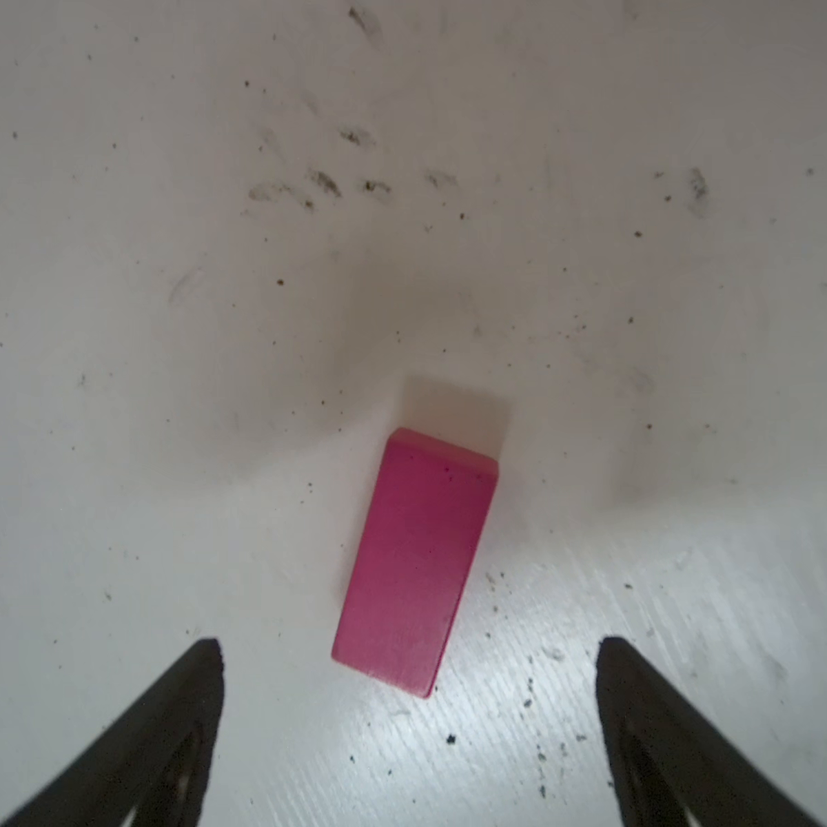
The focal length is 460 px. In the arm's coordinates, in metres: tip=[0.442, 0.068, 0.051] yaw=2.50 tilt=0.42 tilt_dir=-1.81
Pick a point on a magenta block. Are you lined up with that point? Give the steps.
Magenta block: at (416, 562)
Going straight down, the gripper lands at: (423, 607)
Gap right in the picture ~ -0.002 m
Gap up in the picture ~ 0.011 m
Picture right, in the arm's axes = (cos(yaw), sin(yaw)) = (cos(2.50), sin(2.50)) = (-0.801, 0.598)
Picture up, in the arm's axes = (-sin(yaw), cos(yaw)) = (-0.598, -0.801)
Move = gap right * picture right + gap up * picture up = -0.002 * (-0.801, 0.598) + 0.011 * (-0.598, -0.801) = (-0.005, -0.010) m
New position = tip + move = (0.442, 0.068) + (-0.005, -0.010) = (0.437, 0.058) m
Length of the move = sqrt((-0.005)**2 + (-0.010)**2) = 0.011 m
Lined up (within 0.02 m)? 0.011 < 0.02, so yes
